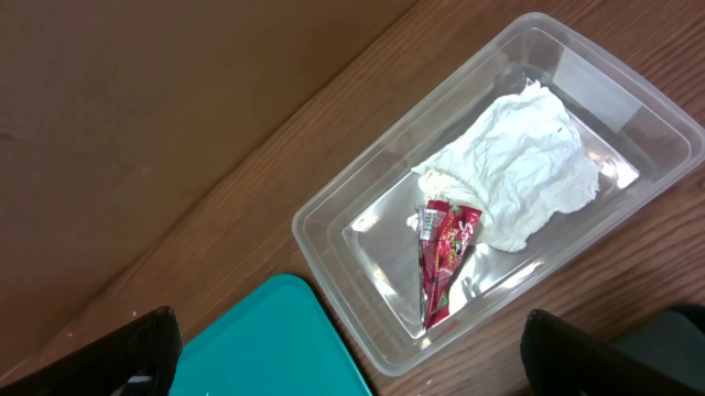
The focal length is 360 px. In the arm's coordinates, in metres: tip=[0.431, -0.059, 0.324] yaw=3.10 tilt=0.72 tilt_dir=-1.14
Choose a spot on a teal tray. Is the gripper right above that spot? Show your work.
Teal tray: pixel (270, 351)
Spot straight below the gripper: (463, 283)
Offset right in the picture ≈ -0.251 m
Offset up in the picture ≈ -0.093 m
Picture right, in the arm's axes = (cos(yaw), sin(yaw)) = (cos(3.10), sin(3.10)) = (-0.999, 0.042)
Picture up, in the arm's axes = (-sin(yaw), cos(yaw)) = (-0.042, -0.999)
Move = offset right × picture right + offset up × picture up = -0.251 × (-0.999, 0.042) + (-0.093) × (-0.042, -0.999) = (0.255, 0.082) m
Goal = tip + move = (0.431, -0.059) + (0.255, 0.082) = (0.686, 0.023) m
Distance to move = √(0.255² + 0.082²) = 0.268 m
Lined up (within 0.02 m)? 0.268 ≥ 0.02, so no
